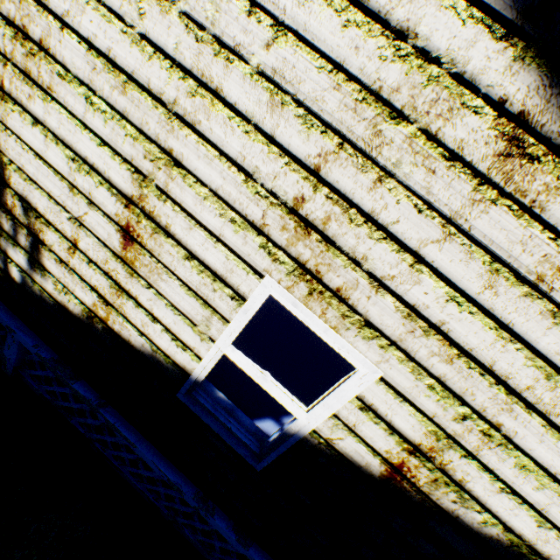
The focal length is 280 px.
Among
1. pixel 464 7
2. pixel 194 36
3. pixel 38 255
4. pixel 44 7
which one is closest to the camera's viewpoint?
pixel 464 7

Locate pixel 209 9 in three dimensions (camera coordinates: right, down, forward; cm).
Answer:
(-40, -155, 160)

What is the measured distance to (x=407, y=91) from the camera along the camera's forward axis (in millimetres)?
1410

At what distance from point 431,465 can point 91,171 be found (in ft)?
11.1

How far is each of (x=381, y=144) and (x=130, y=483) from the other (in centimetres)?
459

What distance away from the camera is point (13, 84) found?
7.33 feet

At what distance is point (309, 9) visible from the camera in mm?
1446

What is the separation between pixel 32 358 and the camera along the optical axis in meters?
3.49

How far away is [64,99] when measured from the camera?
6.94ft

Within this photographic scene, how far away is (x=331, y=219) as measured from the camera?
1.72 m

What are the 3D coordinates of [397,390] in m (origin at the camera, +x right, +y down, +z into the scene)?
(0.80, 0.75, 1.90)

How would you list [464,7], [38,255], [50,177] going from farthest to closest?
[38,255], [50,177], [464,7]

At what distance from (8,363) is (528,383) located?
5.30 metres

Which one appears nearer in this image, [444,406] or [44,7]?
[444,406]

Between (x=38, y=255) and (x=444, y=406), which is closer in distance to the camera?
(x=444, y=406)

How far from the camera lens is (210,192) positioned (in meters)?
1.93

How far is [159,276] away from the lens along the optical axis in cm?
231

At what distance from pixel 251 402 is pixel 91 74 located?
4164 mm

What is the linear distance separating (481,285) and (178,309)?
2126 mm

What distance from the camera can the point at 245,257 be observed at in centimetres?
199

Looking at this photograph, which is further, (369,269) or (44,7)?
(44,7)

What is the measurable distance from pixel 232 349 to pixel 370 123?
184 cm

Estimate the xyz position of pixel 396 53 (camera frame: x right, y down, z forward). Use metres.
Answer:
(0.58, -1.12, 1.38)
